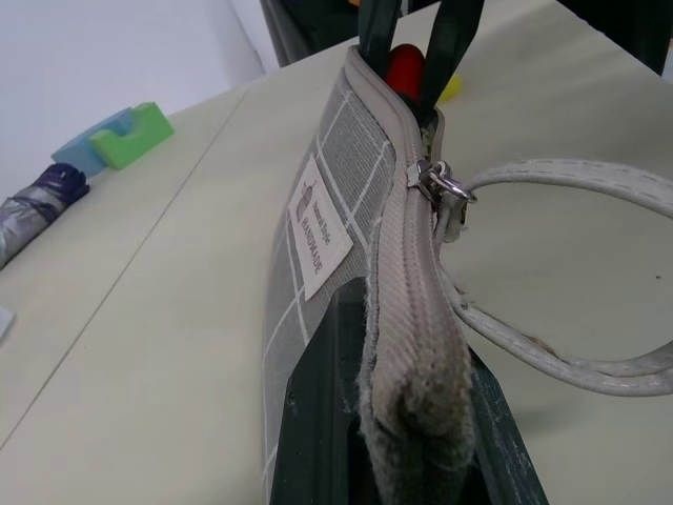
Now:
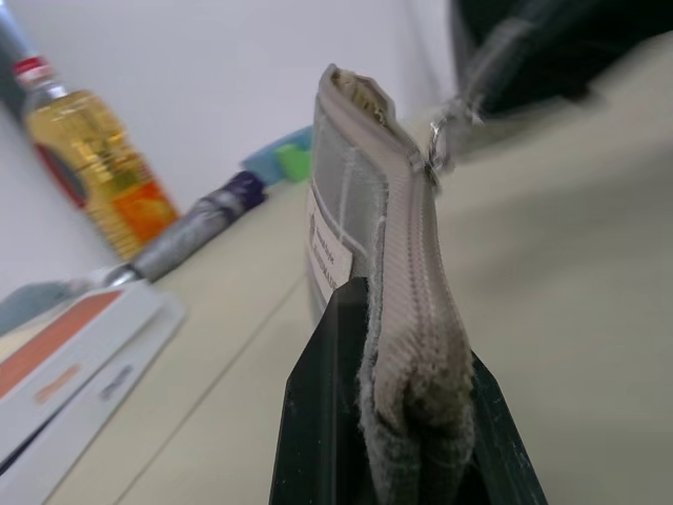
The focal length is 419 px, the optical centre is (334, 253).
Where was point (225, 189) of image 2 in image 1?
[38, 186]
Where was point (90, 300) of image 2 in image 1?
out of view
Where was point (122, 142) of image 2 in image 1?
out of view
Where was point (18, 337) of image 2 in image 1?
out of view
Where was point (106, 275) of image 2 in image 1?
out of view
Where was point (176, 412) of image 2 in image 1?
[22, 401]
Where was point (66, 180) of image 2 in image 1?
out of view
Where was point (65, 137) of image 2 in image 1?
out of view
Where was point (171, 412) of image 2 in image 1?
[17, 403]
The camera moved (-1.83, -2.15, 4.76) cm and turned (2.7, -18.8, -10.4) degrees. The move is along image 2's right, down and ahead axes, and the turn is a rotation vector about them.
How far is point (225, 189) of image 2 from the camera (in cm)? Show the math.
Match in image 1: (38, 186)
Lens distortion: small
Corrected for the turn = (38, 186) rotated by (-2.7, 18.8, 10.4) degrees = (223, 181)
Shift in y = 181 - 189 = -8 px, too small to triangulate
Depth by eye ~ 56.4 cm
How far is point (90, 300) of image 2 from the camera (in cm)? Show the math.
Match in image 1: out of view, so can't triangulate
Depth by eye ~ 34.8 cm
